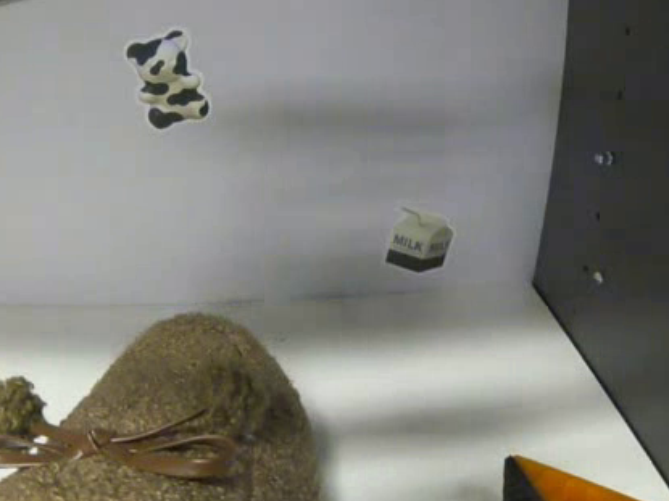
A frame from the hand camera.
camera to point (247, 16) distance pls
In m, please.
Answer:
0.225
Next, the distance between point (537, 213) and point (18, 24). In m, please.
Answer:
0.332
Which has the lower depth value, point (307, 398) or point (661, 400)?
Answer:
point (661, 400)
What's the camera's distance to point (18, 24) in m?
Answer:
0.210
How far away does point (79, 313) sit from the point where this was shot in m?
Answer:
0.311
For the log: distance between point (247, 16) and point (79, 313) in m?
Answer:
0.234
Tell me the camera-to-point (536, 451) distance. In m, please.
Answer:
0.204
